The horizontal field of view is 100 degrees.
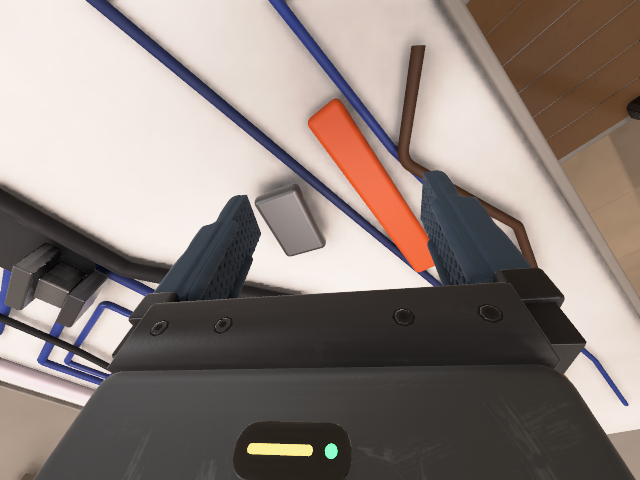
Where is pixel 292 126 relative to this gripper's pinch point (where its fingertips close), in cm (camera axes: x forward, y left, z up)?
(9.1, 3.3, 8.4)

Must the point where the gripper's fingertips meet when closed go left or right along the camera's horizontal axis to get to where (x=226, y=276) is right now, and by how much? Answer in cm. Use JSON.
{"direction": "left", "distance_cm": 5.0}

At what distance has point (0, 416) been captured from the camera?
1.111 meters

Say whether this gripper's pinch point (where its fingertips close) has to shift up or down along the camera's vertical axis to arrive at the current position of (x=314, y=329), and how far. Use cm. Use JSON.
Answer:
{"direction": "down", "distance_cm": 4.0}

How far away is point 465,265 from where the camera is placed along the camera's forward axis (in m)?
0.084

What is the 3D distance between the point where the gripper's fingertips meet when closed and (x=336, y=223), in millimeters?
154

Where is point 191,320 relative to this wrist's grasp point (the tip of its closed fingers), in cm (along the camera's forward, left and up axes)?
(-8.3, 4.1, -4.0)

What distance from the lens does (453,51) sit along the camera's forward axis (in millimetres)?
202

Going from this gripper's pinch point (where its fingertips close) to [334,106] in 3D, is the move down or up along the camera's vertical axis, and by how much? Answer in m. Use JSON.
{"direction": "up", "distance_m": 0.090}

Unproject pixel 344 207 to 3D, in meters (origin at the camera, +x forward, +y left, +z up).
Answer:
(0.283, -0.026, 0.034)

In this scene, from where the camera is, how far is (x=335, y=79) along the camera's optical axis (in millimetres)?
213

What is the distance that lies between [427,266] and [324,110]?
210 mm

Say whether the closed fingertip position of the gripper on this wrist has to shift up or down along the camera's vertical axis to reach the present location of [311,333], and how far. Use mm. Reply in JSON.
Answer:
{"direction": "down", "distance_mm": 40}

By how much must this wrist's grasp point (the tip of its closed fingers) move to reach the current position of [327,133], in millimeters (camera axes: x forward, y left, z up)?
(82, 1, 73)

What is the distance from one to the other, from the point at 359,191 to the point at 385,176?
28 mm

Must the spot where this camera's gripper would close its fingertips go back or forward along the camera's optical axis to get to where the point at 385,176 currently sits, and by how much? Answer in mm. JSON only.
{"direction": "forward", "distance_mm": 103}

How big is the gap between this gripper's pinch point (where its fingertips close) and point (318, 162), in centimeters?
12.5

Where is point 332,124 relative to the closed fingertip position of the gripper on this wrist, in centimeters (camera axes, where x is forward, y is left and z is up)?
(7.7, -0.3, 7.9)

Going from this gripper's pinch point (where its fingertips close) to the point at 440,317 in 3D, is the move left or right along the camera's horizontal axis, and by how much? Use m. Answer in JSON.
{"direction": "right", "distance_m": 0.018}
